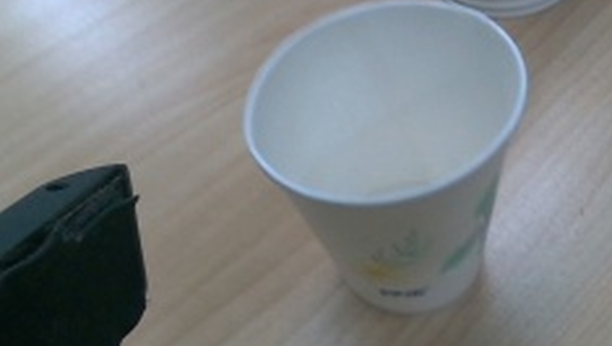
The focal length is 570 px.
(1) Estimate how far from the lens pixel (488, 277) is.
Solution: Approximately 18.8 cm
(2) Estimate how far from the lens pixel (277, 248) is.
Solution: Approximately 21.8 cm
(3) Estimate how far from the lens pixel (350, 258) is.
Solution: Approximately 15.6 cm
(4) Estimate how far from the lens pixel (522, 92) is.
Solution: Approximately 13.3 cm
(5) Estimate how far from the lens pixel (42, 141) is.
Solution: Approximately 28.6 cm
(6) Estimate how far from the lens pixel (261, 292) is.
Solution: Approximately 20.7 cm
